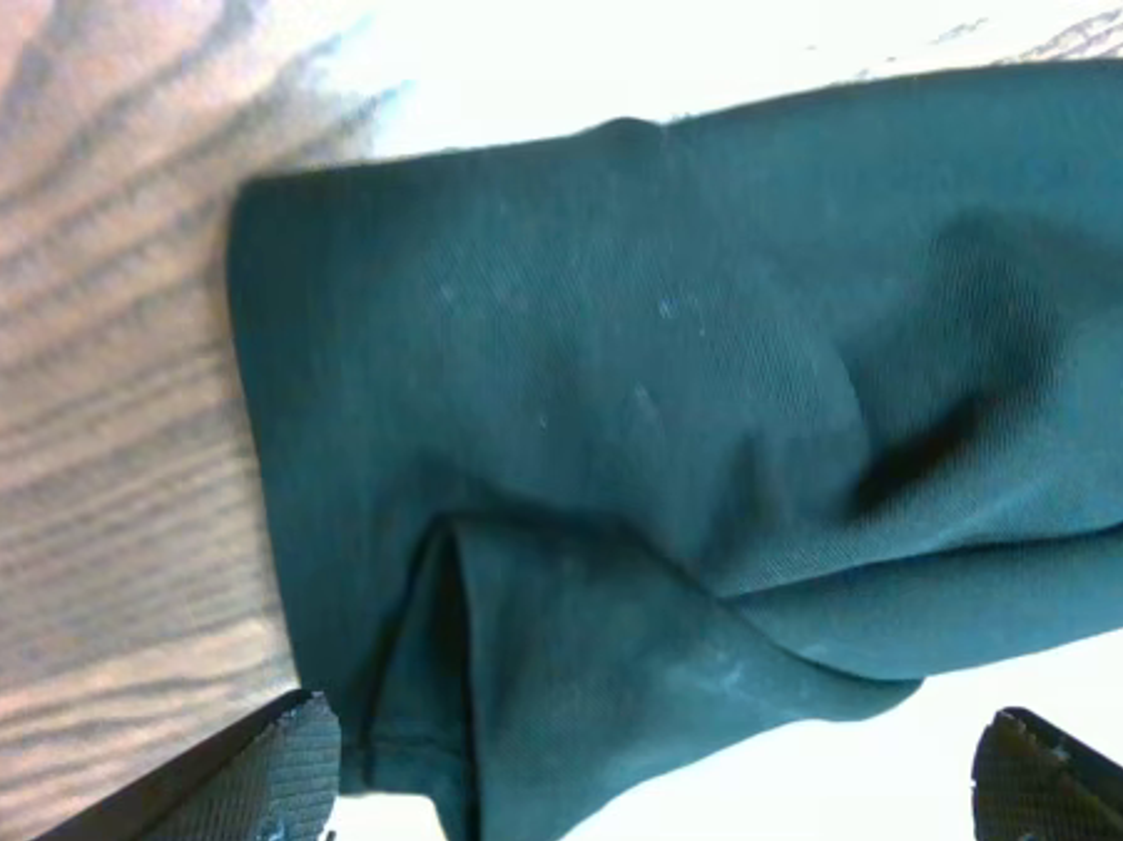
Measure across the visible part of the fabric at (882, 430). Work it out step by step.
Real size ≈ 14.8 cm
Edges: (826, 92), (923, 674)
Size in pixels = sqrt((923 - 826)^2 + (674 - 92)^2) = 590 px
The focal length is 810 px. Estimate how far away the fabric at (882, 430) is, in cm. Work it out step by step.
Distance = focal length * real size / size in pixels = 810 * 14.8 / 590 = 20.3 cm
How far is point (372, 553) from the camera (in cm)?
17.7
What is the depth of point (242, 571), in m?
0.171
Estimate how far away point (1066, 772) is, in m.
0.077
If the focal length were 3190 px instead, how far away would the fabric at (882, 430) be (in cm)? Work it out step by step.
Distance = focal length * real size / size in pixels = 3190 * 14.8 / 590 = 80.0 cm
